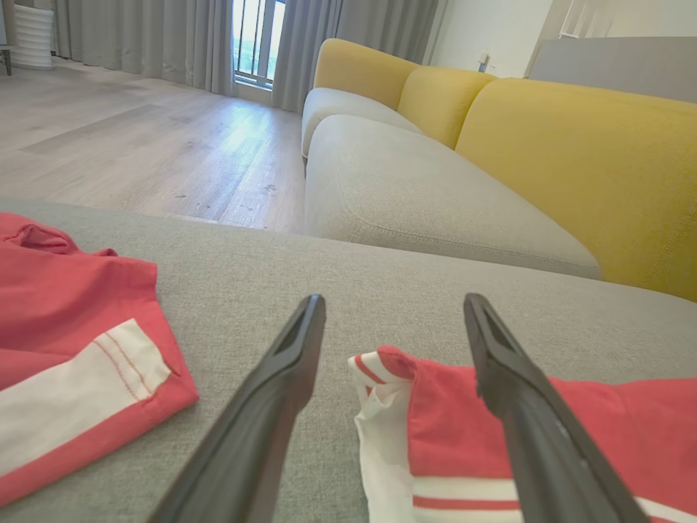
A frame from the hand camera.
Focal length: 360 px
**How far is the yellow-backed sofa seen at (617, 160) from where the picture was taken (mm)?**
Approximately 722 mm

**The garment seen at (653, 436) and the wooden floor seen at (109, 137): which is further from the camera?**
The wooden floor

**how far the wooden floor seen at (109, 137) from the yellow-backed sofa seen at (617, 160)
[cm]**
Approximately 187.6 cm

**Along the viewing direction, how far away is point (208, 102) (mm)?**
Approximately 2788 mm

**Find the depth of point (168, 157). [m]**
Approximately 1.593 m

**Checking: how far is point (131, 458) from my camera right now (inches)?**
Approximately 5.7 in

